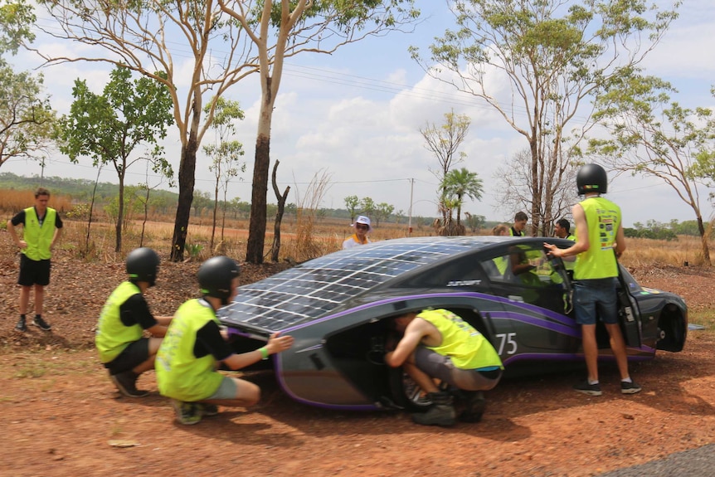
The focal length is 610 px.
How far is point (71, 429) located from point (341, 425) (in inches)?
73.8

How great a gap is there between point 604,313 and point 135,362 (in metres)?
4.09

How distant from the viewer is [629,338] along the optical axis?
5.63 m

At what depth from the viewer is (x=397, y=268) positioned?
16.8 feet

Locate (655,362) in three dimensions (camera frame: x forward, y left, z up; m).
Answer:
(6.99, -3.41, -1.42)

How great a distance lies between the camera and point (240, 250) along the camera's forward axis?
65.5 feet

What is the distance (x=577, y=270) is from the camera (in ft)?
18.5

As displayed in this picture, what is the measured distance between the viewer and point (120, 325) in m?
4.90

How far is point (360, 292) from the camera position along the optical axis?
4.78 m

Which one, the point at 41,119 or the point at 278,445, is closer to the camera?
the point at 278,445

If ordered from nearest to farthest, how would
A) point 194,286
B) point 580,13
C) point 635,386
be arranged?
point 635,386 < point 194,286 < point 580,13

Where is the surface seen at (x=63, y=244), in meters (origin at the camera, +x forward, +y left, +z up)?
(16.73, 8.05, -0.16)

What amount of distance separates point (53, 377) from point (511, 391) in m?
4.23

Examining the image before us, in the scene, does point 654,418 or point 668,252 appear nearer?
point 654,418

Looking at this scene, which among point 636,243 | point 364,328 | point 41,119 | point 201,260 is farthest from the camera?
point 636,243

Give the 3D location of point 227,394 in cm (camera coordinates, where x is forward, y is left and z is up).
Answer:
(437, 93, -112)

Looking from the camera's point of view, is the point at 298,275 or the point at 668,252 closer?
the point at 298,275

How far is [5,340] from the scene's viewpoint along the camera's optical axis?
7402mm

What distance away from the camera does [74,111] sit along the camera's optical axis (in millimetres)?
17094

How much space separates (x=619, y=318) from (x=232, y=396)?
11.7 feet

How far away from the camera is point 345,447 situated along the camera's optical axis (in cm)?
405

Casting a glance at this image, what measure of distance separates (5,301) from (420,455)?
25.0 feet

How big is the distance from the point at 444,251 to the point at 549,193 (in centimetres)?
2329
